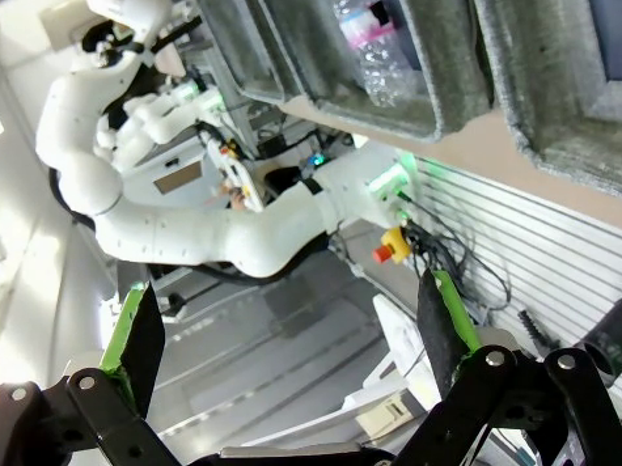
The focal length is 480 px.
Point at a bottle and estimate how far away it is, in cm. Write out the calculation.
Pixel: (385, 72)
Opposite edges: (347, 39), (391, 20)
Apparent span = √((391 - 347)² + (39 - 20)²) = 48 px
Actual span ≈ 5.0 cm
Distance from the camera = focal length × actual span / apparent span = 480 × 5.0 / 48 = 50.0 cm
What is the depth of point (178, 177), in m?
3.048
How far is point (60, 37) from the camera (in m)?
5.358
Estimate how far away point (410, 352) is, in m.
1.084
